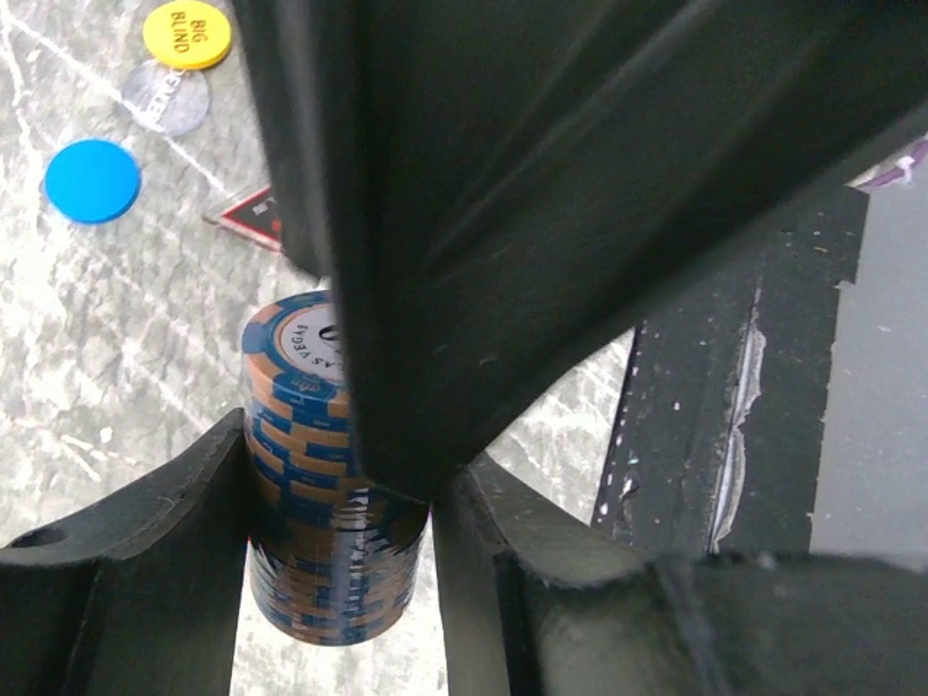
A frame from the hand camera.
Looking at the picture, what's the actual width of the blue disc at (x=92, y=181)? 5.1 cm
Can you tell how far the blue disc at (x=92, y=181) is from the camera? 34.7 cm
